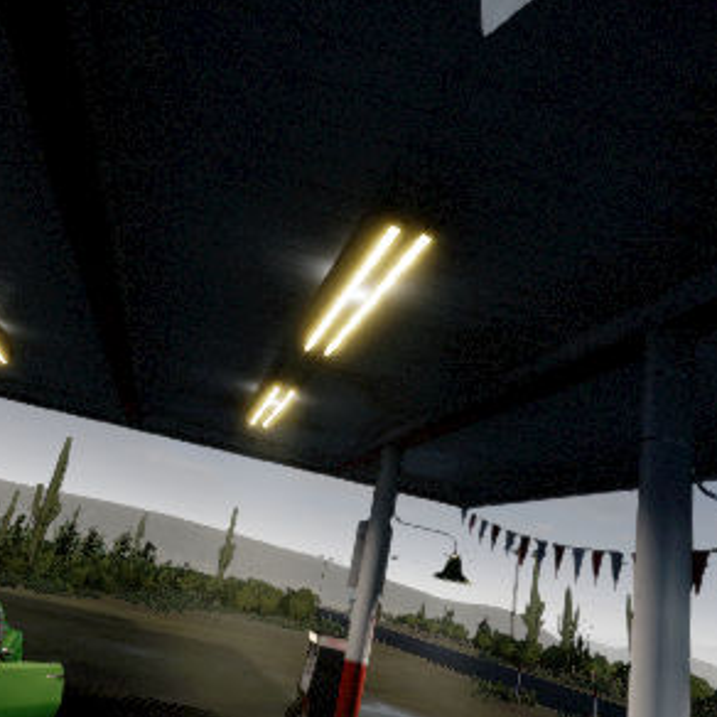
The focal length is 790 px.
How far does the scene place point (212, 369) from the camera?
9.32 meters

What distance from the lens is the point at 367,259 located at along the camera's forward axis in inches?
189

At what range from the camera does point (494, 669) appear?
4742cm

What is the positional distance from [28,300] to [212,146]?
4740 mm

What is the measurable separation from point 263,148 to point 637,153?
181 cm

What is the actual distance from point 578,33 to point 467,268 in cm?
235

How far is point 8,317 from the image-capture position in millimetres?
8876

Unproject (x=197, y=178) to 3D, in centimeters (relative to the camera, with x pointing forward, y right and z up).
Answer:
(442, -93, 107)

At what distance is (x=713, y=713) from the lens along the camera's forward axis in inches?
1678

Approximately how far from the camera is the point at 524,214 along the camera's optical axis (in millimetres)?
4103

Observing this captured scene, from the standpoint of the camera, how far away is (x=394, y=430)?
33.8 feet

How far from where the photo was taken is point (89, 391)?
12.8 metres

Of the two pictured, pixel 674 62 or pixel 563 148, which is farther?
pixel 563 148

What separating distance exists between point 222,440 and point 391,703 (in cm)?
1056

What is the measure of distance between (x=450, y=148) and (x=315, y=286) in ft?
7.83

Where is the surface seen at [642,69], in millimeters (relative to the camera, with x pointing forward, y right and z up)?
(2807, 1059, 1085)

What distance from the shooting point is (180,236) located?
538 cm

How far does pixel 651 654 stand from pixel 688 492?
0.83m

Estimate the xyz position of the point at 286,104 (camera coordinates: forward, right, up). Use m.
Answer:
(3.48, -0.33, 1.19)
